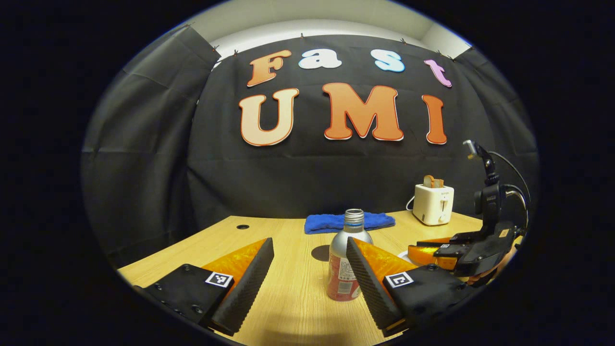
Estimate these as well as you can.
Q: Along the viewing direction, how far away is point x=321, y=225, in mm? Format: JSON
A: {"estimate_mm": 555}
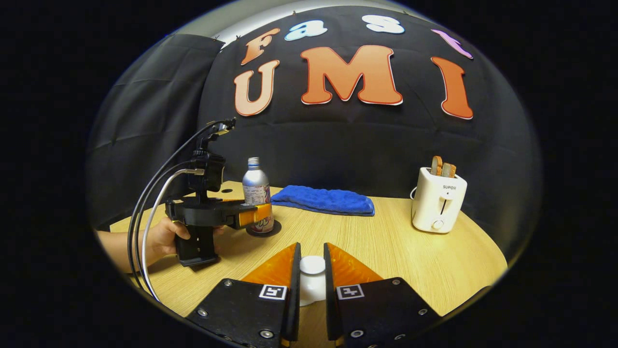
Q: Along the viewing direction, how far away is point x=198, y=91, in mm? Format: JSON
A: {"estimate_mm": 714}
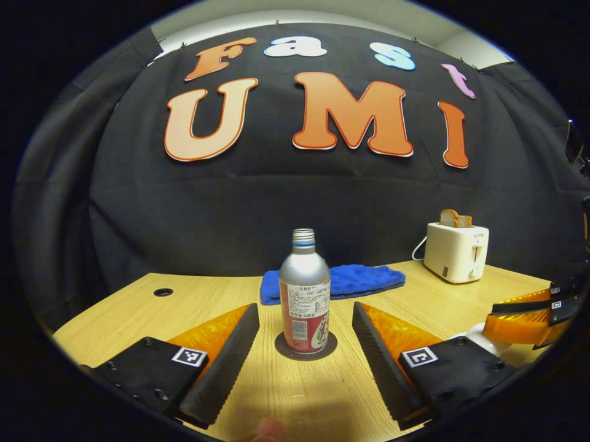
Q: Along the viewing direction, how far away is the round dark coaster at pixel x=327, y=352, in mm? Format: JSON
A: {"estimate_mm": 204}
